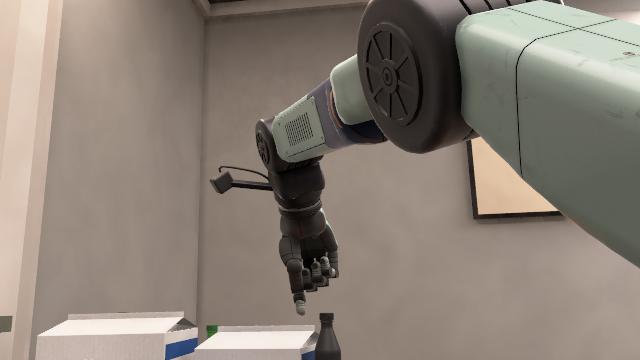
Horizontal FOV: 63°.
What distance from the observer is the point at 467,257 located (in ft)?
9.544

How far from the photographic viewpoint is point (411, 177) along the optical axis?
3.050 metres

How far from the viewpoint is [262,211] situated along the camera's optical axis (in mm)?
3119

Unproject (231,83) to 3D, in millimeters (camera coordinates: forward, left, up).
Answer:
(3333, 563, 614)

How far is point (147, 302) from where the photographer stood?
2429mm

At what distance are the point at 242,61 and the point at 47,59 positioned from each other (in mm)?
1750

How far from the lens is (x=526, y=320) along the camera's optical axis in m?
2.798

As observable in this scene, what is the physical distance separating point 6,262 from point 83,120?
2.281ft

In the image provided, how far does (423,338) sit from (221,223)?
1331 millimetres

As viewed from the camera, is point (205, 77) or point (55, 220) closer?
point (55, 220)

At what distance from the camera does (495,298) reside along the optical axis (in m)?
2.842

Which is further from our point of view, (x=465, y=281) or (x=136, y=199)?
(x=465, y=281)

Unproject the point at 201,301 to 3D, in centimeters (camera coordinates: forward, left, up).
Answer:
(304.5, 68.9, -70.6)

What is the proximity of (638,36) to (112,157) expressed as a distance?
219.9 cm

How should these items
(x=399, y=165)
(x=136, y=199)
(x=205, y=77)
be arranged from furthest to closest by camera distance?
(x=205, y=77) > (x=399, y=165) > (x=136, y=199)

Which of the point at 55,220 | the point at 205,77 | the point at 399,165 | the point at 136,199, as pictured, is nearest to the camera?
the point at 55,220

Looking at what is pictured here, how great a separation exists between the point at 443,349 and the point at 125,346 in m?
2.047

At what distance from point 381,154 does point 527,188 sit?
32.77 inches

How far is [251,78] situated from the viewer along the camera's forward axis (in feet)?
10.902

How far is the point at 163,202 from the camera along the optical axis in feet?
8.745

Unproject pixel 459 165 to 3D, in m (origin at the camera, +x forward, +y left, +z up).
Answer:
(3.030, -0.807, 0.084)

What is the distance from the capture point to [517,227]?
9.550 ft
